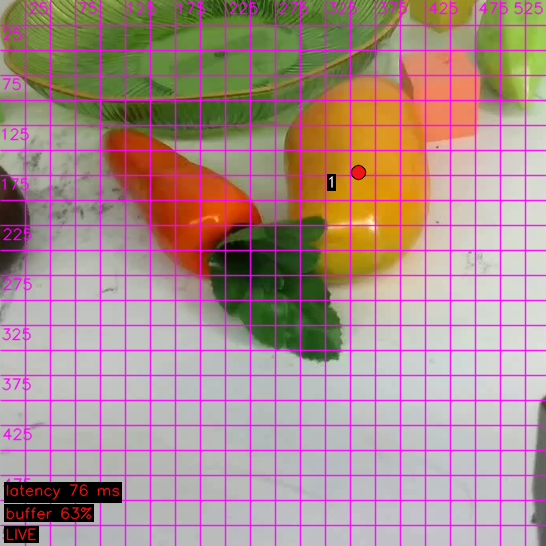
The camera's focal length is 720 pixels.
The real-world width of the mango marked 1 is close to 6.2 centimetres.
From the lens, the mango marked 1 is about 28.9 centimetres away.
